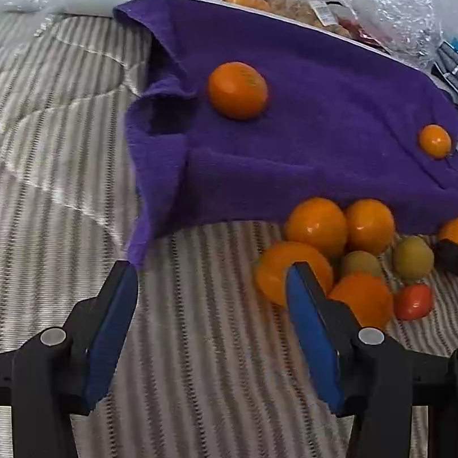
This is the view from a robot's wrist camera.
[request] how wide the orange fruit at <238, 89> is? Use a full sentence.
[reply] Width-wise, the orange fruit at <238, 89> comes in at 39 millimeters.
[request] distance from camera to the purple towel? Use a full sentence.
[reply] Judging by eye, the purple towel is 267 millimeters from the camera.
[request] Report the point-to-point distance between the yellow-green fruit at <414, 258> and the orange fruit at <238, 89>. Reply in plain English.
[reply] Straight-line distance, the yellow-green fruit at <414, 258> to the orange fruit at <238, 89>: 152 millimeters.
